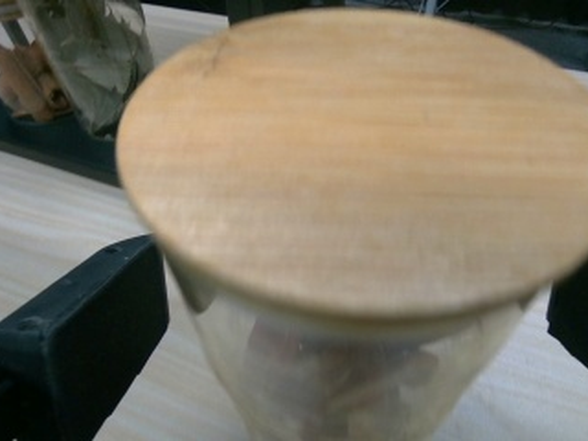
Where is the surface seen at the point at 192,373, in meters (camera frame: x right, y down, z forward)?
(-0.047, 0.072, 0.190)

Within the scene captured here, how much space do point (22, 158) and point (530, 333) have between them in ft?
1.16

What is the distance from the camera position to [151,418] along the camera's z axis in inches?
7.02

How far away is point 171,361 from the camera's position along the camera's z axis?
195mm

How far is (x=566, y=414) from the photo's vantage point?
167 millimetres

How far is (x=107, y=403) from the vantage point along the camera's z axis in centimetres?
7.1

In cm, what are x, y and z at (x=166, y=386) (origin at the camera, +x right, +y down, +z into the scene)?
(-5.8, 7.6, 18.7)

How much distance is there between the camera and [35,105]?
0.30 m

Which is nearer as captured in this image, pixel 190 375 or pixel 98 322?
pixel 98 322

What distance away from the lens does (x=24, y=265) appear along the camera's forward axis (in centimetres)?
24.0

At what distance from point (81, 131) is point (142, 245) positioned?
25.8 centimetres

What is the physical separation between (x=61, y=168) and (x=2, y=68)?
0.07m

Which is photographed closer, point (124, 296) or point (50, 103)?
point (124, 296)

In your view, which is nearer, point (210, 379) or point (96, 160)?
point (210, 379)

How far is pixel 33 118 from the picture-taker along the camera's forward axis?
0.30 metres

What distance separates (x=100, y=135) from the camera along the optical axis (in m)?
0.29
